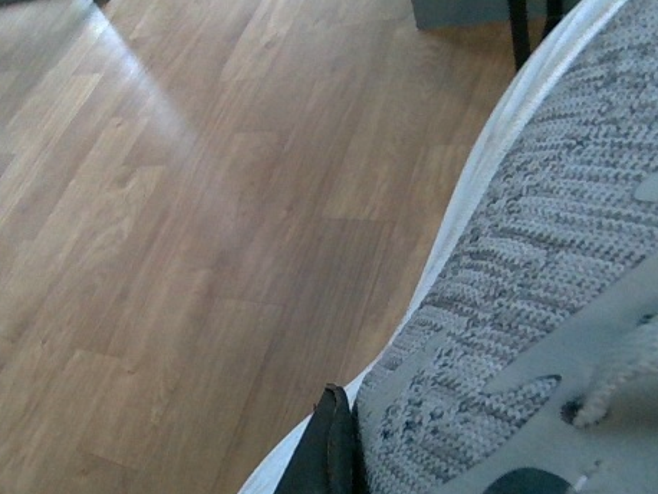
Q1. does the spot at pixel (349, 56) sit further than 200 cm away from the lens
Reply YES or NO.
A1. NO

Q2. I'd like the distance from the camera to the spot at pixel (273, 65). [centimetres] A rough figure will do.
A2. 104 cm

Q3. How far off is the spot at pixel (145, 45) from whoever took this picture? [centimetres] A rough figure will do.
A3. 126 cm

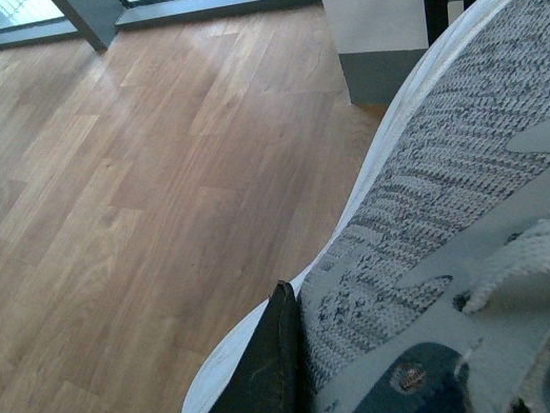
Q4. does the spot at pixel (294, 46) sit further than 170 cm away from the lens
Reply YES or NO.
A4. NO

Q5. I'd like the distance from the camera to the spot at pixel (466, 175). [centimetres] A rough figure will do.
A5. 8 cm

Q6. How far off is the spot at pixel (506, 218) from whoever took this picture? [centimetres] A rough figure will do.
A6. 7 cm

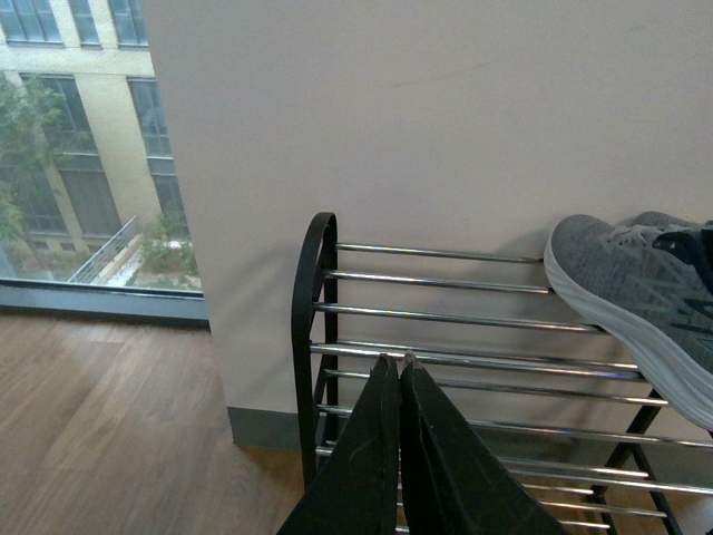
Q7. does the spot at pixel (638, 237) sit further than 17 cm away from the lens
Reply YES or NO.
A7. YES

Q8. I'd like the distance from the camera to the spot at pixel (228, 437). [centimetres] A rough figure will do.
A8. 85 cm

Q9. How far off is the spot at pixel (51, 323) from whoever took this picture? [centimetres] A rough figure will do.
A9. 114 cm

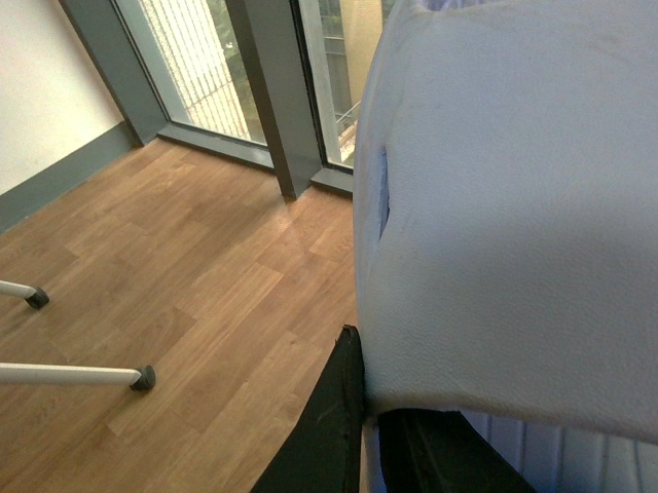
Q10. does the spot at pixel (489, 265) sit further than 16 cm away from the lens
Reply YES or NO.
A10. NO

Q11. I'd like the distance from the camera to the spot at pixel (542, 72). [centimetres] A rough figure will do.
A11. 9 cm

Q12. How far off is the spot at pixel (106, 339) from whoever took this picture? [centimetres] A rough figure will do.
A12. 97 cm

